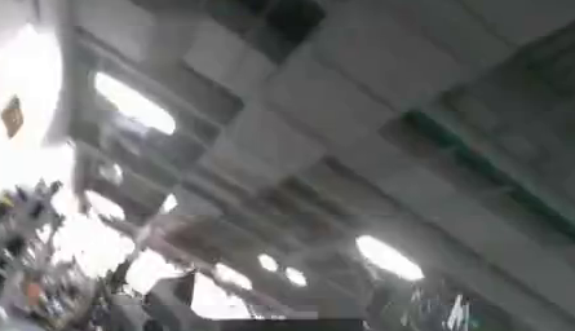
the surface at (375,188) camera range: 21.0 ft.
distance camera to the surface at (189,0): 15.6 ft.
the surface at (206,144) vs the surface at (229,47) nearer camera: The surface at (229,47).
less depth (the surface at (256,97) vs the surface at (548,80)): The surface at (548,80).
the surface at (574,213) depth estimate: 15.4 ft.
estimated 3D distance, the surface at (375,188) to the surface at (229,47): 9.7 ft.
